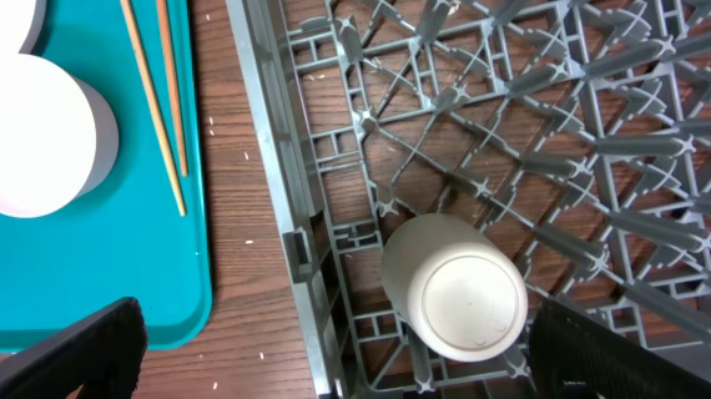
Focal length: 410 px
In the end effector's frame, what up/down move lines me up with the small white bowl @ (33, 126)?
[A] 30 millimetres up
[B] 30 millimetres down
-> B
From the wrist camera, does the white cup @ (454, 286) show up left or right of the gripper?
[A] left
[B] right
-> B
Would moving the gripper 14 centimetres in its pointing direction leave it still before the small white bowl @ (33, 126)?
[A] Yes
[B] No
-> A
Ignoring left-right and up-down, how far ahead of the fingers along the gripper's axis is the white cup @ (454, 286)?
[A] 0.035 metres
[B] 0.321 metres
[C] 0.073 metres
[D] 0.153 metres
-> C
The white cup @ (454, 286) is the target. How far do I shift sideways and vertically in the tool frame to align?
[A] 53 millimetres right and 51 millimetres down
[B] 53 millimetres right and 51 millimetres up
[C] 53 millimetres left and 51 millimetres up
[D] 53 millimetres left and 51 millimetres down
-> A
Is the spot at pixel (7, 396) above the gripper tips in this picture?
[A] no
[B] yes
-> A
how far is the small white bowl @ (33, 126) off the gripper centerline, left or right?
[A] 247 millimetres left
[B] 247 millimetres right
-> A
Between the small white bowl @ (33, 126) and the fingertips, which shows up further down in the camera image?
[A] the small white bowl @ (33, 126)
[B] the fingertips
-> B
